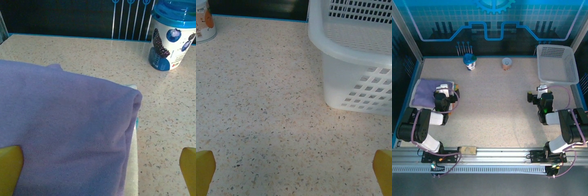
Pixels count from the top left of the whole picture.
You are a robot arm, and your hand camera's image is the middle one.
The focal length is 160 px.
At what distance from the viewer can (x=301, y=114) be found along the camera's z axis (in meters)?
0.204

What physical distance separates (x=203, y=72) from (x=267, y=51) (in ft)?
0.373

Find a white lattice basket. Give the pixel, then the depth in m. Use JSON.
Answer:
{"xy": [351, 88], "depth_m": 0.166}

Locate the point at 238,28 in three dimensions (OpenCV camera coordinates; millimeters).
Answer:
(-120, -149, 342)

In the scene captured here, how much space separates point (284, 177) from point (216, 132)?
90mm

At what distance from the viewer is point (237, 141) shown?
0.561 feet

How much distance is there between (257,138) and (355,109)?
0.414 ft

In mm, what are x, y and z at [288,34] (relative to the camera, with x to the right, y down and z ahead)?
(-13, -135, 342)

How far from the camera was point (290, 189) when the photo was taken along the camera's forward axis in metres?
0.145

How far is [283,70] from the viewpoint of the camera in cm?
26.0

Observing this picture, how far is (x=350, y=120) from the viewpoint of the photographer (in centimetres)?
20.4

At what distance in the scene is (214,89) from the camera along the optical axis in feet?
0.720

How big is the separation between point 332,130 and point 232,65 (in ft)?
0.600

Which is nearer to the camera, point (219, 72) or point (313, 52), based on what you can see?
point (219, 72)

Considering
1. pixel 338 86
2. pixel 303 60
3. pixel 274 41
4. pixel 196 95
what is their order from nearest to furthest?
pixel 338 86 → pixel 196 95 → pixel 303 60 → pixel 274 41

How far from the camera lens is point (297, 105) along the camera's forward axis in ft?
0.700

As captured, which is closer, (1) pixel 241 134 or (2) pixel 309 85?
(1) pixel 241 134

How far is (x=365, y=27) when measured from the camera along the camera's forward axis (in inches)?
15.09
